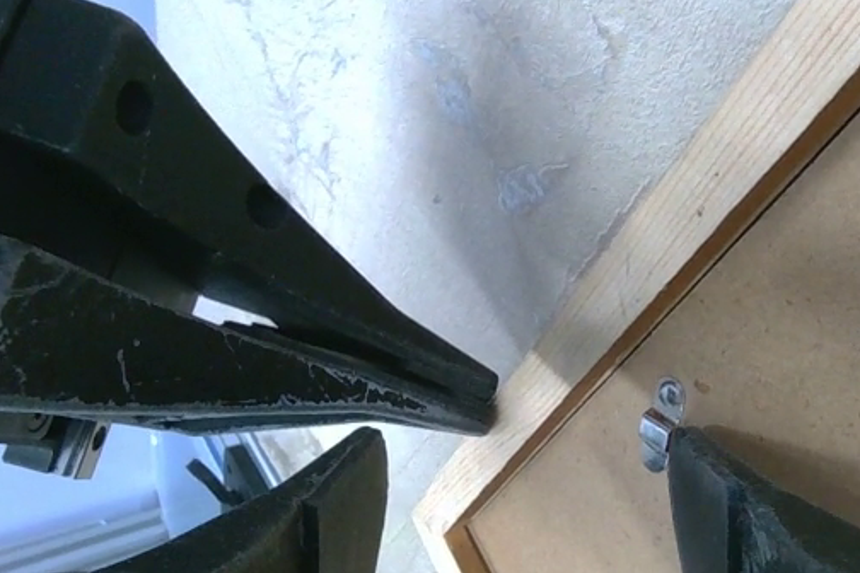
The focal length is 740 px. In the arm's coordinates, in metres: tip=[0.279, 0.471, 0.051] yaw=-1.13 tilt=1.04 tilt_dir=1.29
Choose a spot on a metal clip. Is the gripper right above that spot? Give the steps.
Metal clip: at (664, 415)
Where the gripper would land: (626, 413)
Error right in the image ≈ 0.012 m
Error up in the image ≈ 0.003 m
Image right, in the arm's axes = (cos(yaw), sin(yaw)) = (cos(-1.13), sin(-1.13)) = (0.427, -0.904)
Image up, in the arm's axes = (-sin(yaw), cos(yaw)) = (0.904, 0.427)
Move = error right × image right + error up × image up = 0.012 × (0.427, -0.904) + 0.003 × (0.904, 0.427) = (0.008, -0.010) m
Target = tip + move = (0.279, 0.471) + (0.008, -0.010) = (0.287, 0.461) m
Distance to move = √(0.008² + (-0.010)²) = 0.013 m
Lined up (within 0.02 m)? 0.013 < 0.02, so yes
